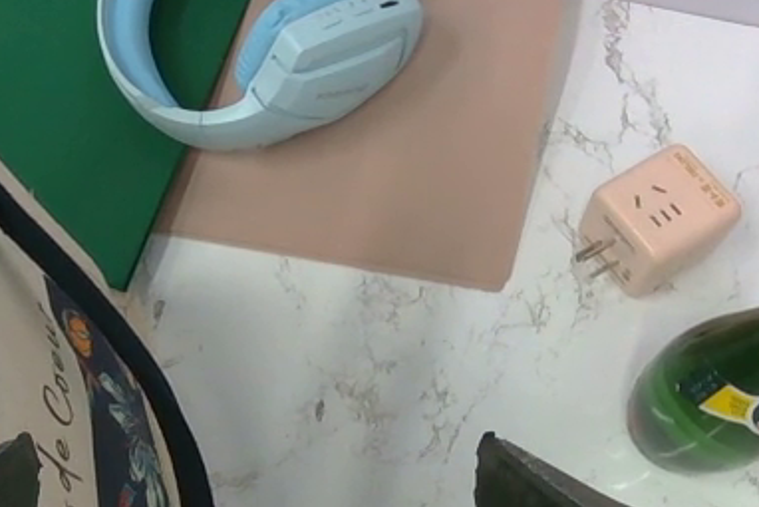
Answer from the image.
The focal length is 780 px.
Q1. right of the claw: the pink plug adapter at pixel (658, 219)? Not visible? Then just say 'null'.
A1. yep

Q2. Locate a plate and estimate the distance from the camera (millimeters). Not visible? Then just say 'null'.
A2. null

